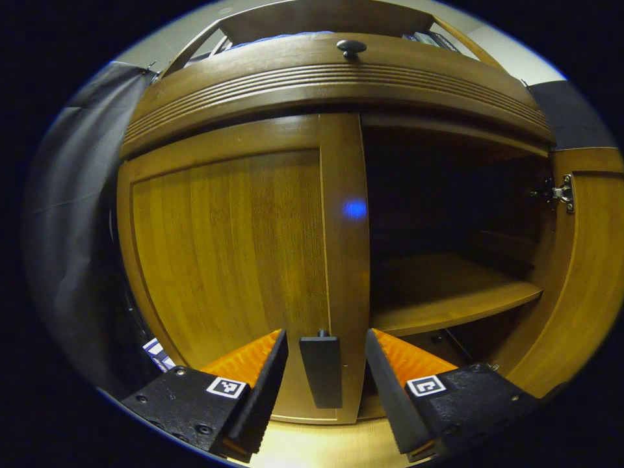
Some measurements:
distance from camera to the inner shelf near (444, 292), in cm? roughly 22 centimeters
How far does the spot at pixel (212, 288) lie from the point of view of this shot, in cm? roughly 18 centimeters
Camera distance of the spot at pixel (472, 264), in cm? roughly 30 centimeters
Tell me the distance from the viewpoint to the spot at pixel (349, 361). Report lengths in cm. roughly 17 centimeters
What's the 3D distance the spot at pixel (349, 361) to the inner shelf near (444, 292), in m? roughly 0.15 meters
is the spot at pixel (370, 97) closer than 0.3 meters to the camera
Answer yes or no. yes
